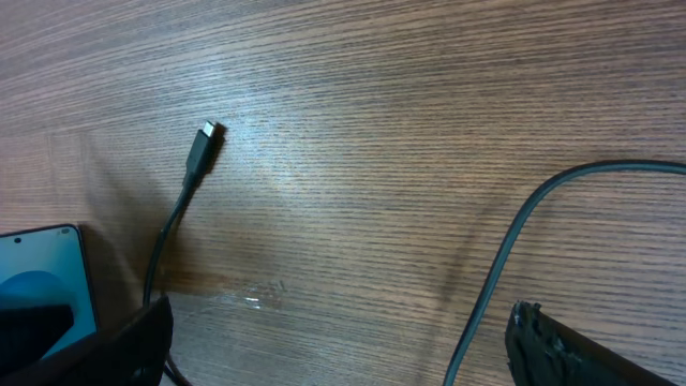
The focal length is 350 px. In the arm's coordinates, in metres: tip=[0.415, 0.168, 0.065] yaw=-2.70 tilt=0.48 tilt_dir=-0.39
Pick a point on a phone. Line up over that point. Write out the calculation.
Phone: at (44, 269)
Going straight down, the gripper lands at: (392, 254)
Gap right in the picture ≈ -0.214 m
Gap up in the picture ≈ -0.025 m
Picture right, in the arm's axes = (cos(yaw), sin(yaw)) = (cos(-2.70), sin(-2.70)) = (-0.904, -0.427)
Picture up, in the arm's axes = (-sin(yaw), cos(yaw)) = (0.427, -0.904)
Move = gap right * picture right + gap up * picture up = -0.214 * (-0.904, -0.427) + (-0.025) * (0.427, -0.904) = (0.183, 0.114) m
Target = tip + move = (0.415, 0.168) + (0.183, 0.114) = (0.598, 0.282) m
Length of the move = sqrt(0.183^2 + 0.114^2) = 0.216 m
Lined up already (within 0.02 m)? 0.216 >= 0.02, so no
